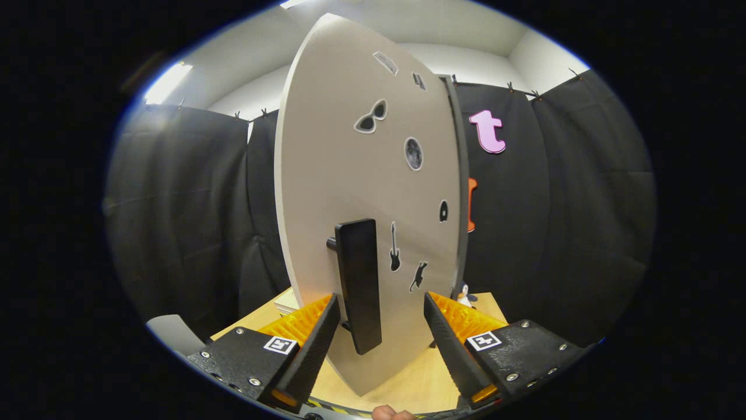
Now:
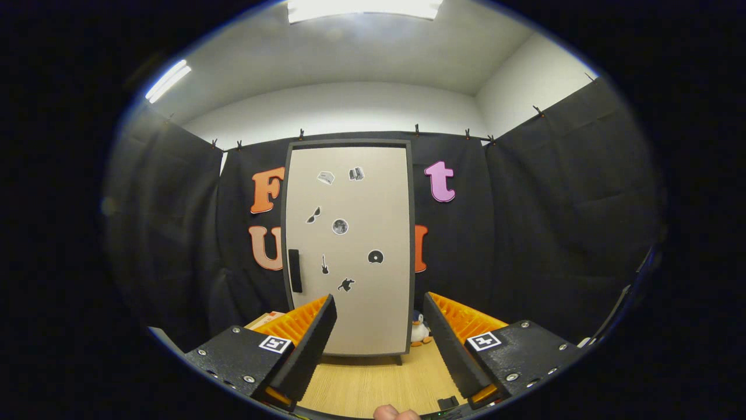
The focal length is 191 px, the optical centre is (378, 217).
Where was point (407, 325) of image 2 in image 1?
hidden
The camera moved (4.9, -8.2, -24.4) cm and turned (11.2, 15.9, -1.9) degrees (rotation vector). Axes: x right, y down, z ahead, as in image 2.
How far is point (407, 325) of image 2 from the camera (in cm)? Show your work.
In image 1: hidden, so can't triangulate
Depth ~ 50.4 cm
